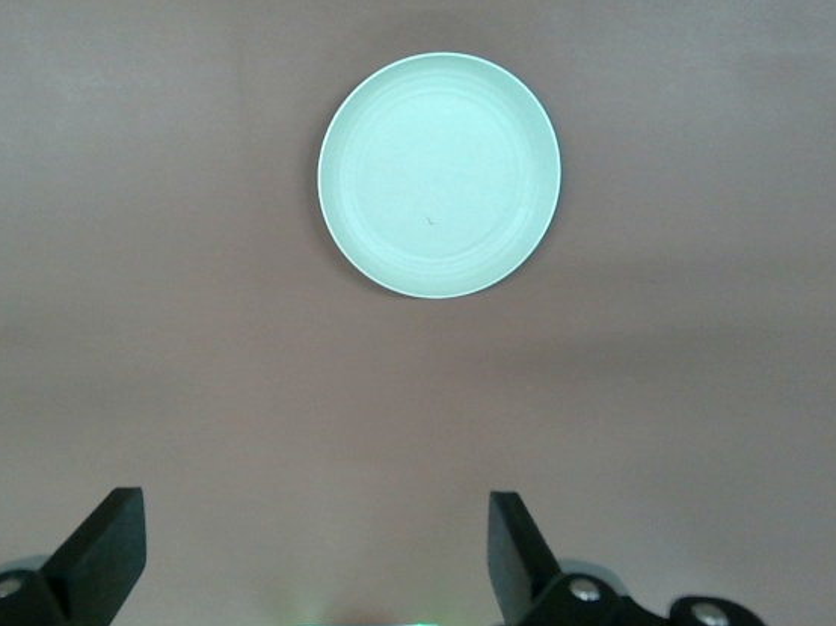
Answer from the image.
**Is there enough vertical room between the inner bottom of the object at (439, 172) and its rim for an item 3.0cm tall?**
Nope

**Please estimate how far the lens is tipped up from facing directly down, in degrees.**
16 deg

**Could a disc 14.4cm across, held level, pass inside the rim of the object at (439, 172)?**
Yep

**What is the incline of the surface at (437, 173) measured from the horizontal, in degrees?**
2 deg

